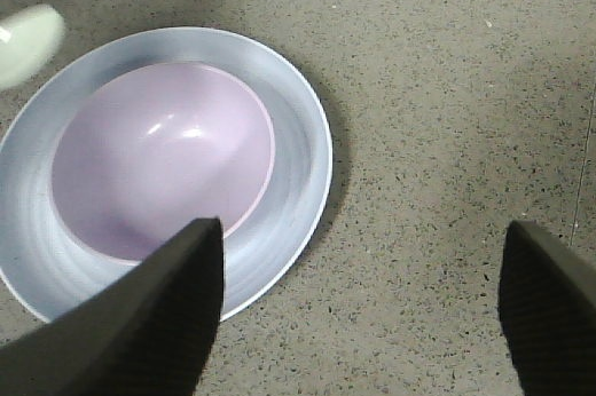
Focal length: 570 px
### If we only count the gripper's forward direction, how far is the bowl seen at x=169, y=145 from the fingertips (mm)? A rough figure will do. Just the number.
266

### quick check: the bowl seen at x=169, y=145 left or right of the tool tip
left

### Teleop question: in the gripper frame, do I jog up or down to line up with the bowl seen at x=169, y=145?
down

